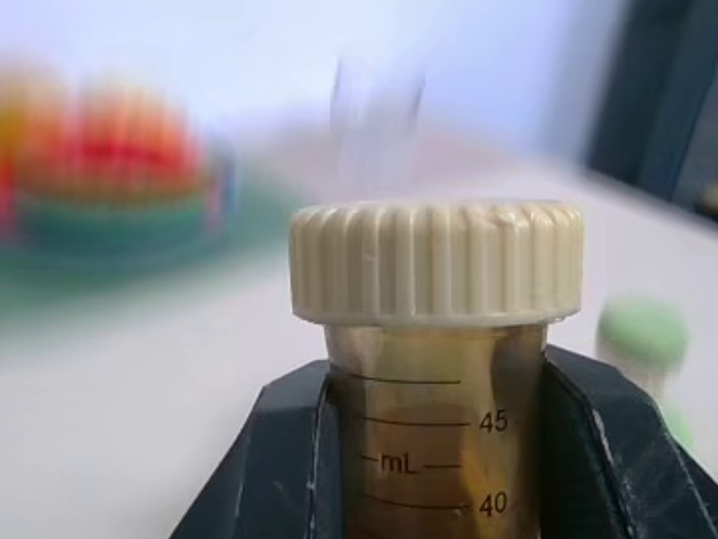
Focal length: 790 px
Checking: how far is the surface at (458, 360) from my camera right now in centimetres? 8.4
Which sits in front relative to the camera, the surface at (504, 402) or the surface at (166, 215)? surface at (504, 402)
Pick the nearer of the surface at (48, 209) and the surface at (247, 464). surface at (247, 464)
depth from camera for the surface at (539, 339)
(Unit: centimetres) 8.9
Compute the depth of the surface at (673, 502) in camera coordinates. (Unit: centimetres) 6.6
